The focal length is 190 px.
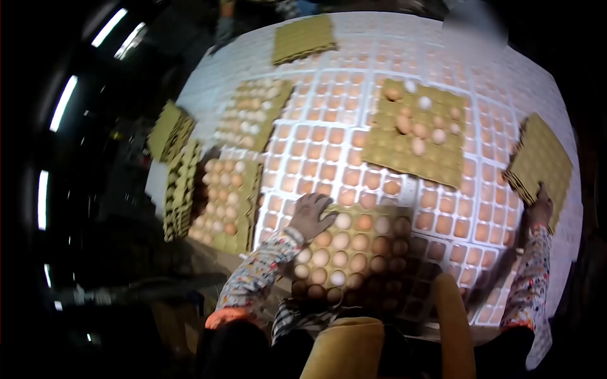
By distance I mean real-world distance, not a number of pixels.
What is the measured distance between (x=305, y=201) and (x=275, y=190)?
0.460 feet

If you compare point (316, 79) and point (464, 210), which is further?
point (316, 79)

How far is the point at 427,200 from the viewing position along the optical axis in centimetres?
49.6

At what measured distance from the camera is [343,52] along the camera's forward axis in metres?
0.606

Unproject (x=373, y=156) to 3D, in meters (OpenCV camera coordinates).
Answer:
(0.146, -0.094, 0.487)

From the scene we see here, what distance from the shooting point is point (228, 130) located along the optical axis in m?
0.651

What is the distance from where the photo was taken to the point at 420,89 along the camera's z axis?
454 mm

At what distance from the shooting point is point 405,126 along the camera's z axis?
448 millimetres

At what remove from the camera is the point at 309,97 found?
0.612 m

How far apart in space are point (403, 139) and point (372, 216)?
8.56 inches

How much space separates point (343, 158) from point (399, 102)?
0.770 feet

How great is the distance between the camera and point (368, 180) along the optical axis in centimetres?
52.0

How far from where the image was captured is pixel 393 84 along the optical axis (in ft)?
1.595

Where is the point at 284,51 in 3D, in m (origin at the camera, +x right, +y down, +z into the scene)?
(-0.135, -0.577, 0.632)

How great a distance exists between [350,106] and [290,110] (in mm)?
210

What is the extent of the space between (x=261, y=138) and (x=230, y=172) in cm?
15.4

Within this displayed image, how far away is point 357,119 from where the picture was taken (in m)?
0.547

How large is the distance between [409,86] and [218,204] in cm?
67.6

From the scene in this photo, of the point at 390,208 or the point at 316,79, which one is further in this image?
the point at 316,79

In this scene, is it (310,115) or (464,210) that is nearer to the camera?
(464,210)

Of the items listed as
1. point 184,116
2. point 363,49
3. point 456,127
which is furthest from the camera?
point 184,116

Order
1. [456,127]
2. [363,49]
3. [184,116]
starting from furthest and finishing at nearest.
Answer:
1. [184,116]
2. [363,49]
3. [456,127]

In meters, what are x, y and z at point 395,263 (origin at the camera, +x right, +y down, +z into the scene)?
(0.185, 0.168, 0.412)
